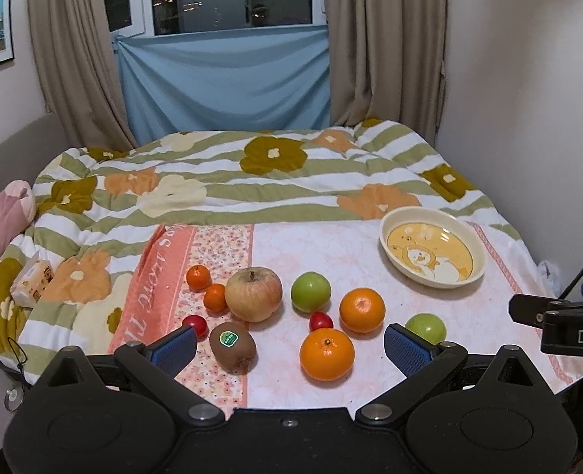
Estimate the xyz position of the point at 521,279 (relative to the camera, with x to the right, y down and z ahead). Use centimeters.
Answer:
(42.5, 6.8, 41.2)

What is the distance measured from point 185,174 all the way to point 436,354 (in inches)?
43.32

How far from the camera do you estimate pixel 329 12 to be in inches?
43.00

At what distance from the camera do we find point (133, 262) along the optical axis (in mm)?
749

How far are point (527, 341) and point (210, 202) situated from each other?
35.67 inches

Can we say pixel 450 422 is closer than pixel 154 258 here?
Yes

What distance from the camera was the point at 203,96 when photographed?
1.435m

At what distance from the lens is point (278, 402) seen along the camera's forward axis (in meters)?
0.287

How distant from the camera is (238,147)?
1.162 meters

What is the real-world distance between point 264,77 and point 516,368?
1652mm

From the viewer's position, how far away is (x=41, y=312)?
53.2 centimetres

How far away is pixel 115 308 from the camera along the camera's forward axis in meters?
0.618

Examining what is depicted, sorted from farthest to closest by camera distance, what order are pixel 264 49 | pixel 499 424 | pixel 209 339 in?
1. pixel 264 49
2. pixel 209 339
3. pixel 499 424

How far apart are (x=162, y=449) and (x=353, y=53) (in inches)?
58.77

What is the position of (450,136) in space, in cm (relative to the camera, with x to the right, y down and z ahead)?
(85.8, -56.4, 136.3)

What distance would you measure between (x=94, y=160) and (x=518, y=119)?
187.0 centimetres

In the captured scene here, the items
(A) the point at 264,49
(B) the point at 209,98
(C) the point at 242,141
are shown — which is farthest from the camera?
(B) the point at 209,98

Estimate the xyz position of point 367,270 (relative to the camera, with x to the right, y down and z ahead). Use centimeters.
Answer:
(11.8, 5.2, 44.4)

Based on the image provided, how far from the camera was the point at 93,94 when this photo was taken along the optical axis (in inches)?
44.49

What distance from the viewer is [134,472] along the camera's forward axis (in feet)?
0.111

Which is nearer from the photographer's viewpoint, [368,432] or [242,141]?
[368,432]

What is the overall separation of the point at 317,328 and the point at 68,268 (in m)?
0.791
